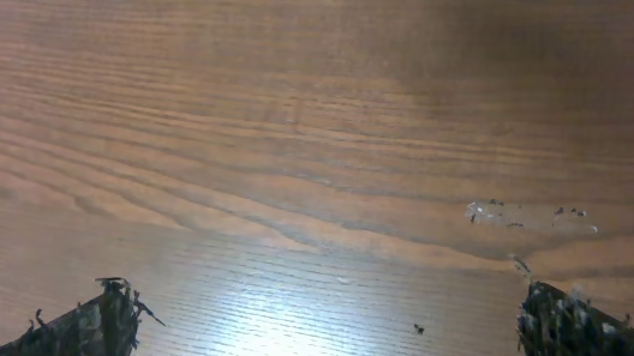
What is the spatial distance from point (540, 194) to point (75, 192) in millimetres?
356

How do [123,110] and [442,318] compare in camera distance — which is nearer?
[442,318]

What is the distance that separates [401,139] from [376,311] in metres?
0.123

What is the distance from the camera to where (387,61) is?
279mm

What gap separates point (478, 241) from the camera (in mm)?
264

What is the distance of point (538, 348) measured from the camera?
8.7cm

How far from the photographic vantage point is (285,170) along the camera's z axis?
290mm

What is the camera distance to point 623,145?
0.249m

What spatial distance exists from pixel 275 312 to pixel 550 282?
19.1 centimetres

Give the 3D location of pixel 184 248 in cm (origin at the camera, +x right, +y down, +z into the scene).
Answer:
(-10.3, 5.5, 30.3)

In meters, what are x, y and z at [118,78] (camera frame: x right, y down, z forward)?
(-0.163, -0.081, 0.318)

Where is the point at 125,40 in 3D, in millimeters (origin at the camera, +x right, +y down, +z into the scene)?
(-157, -113, 318)

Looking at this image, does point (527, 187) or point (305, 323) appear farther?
point (305, 323)

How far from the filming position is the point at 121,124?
1.037 ft

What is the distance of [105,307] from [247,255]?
21.3cm

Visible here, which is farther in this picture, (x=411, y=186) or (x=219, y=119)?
(x=219, y=119)

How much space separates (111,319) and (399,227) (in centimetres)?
21.5

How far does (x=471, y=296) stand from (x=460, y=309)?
1.2 cm

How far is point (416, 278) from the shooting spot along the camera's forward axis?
10.66 inches

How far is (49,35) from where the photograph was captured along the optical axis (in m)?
0.331

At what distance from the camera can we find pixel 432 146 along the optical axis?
27.1 centimetres
